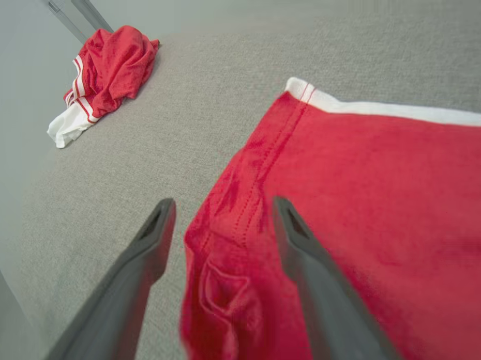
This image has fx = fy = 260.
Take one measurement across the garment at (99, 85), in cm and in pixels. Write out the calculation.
Actual size ≈ 22.2 cm
Edge pixels: (58, 147), (137, 30)
Size in the image = √((137 - 58)² + (147 - 30)²) = 141 px
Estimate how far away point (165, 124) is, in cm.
28.9
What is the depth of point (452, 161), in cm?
13.4
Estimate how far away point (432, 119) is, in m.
0.15
